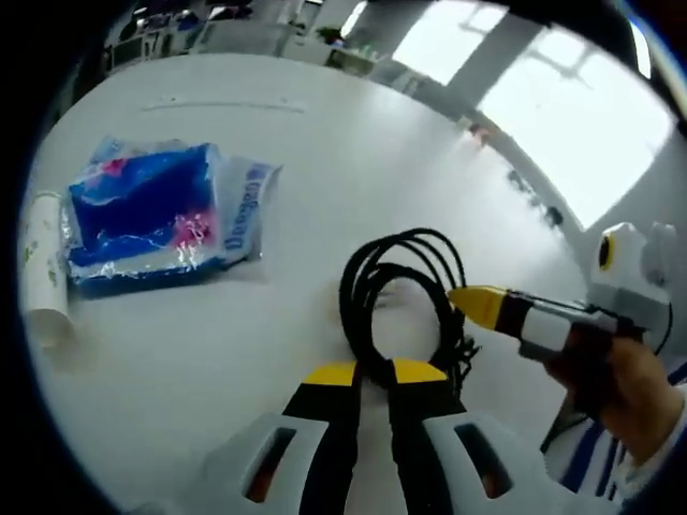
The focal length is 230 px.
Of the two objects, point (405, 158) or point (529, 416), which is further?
point (405, 158)

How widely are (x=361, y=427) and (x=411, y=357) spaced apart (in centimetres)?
6.4

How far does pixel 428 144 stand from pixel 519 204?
1.377 ft

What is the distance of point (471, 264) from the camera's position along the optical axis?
10.32 inches

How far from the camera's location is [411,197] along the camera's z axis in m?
0.278

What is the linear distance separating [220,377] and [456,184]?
0.446 meters

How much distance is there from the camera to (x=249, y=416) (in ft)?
0.297

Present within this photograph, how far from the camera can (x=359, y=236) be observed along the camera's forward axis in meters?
0.198

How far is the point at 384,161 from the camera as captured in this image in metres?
0.305

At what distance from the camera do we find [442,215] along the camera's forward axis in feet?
0.958

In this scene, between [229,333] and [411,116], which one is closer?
[229,333]

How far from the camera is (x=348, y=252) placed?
18.3cm

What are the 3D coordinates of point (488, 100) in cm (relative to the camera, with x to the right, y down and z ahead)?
(135.4, -180.8, 174.9)

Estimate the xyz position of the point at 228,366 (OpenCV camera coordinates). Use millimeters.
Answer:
(-76, 56, 100)

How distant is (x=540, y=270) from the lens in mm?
407

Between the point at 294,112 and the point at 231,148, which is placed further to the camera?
the point at 294,112

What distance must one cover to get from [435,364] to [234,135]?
1.001 feet

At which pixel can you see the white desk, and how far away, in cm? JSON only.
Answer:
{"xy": [322, 161], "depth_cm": 23.8}
